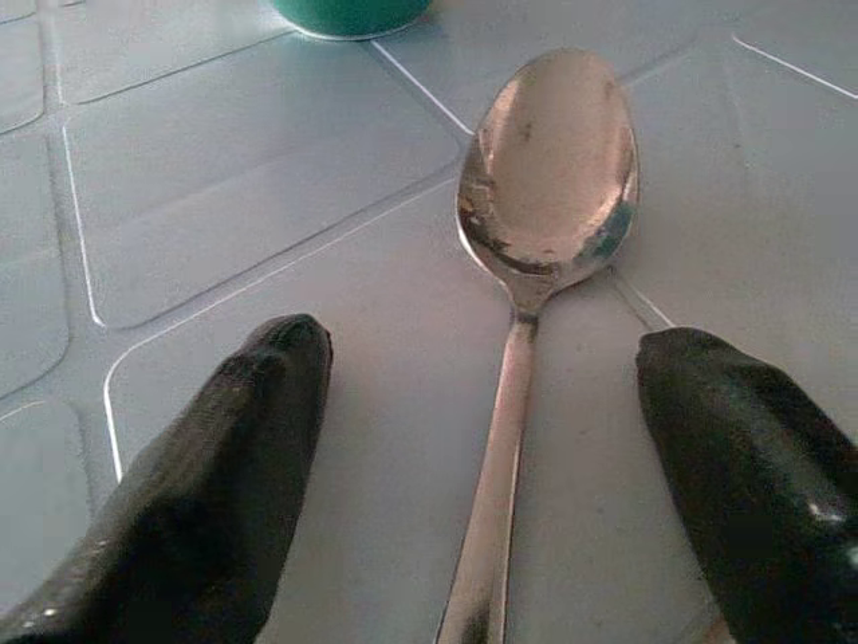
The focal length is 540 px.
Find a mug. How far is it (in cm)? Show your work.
Pixel: (331, 26)
Endpoints: (287, 20), (414, 20)
Size in pixels = 414 - 287 = 127 px
True size ~ 4.4 cm
Depth = focal length * true size / size in pixels = 540 * 4.4 / 127 = 18.7 cm
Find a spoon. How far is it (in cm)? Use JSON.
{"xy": [546, 204], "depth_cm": 11.8}
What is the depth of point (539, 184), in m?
0.119
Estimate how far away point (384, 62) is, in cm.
17.4
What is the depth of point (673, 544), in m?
0.083
